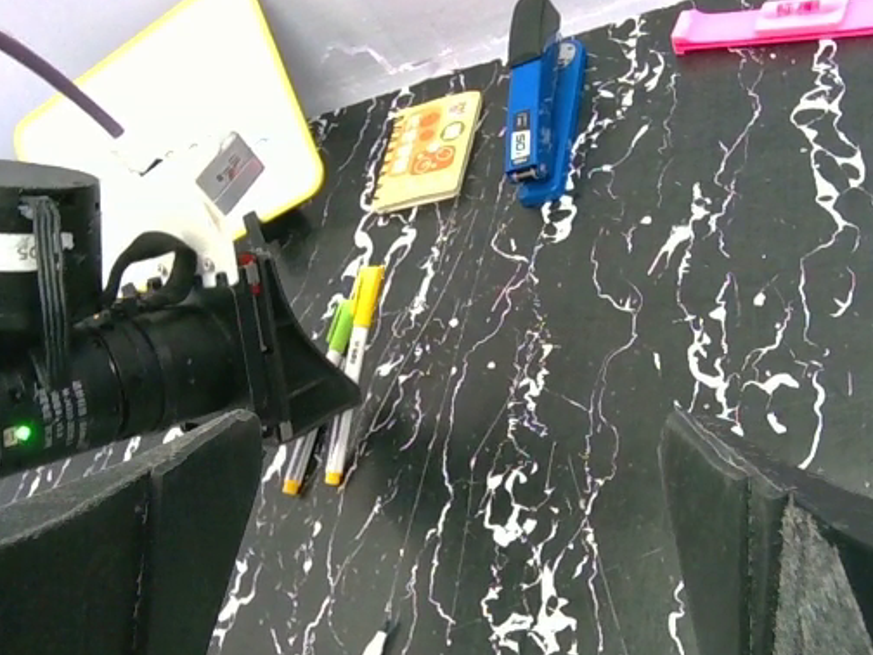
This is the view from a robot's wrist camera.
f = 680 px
Which horizontal direction in the frame should the gripper slide to line up with the green cap at pixel (343, 316)?
Answer: left
left or right: the pen at pixel (369, 279) position relative to gripper in the image?
Answer: left
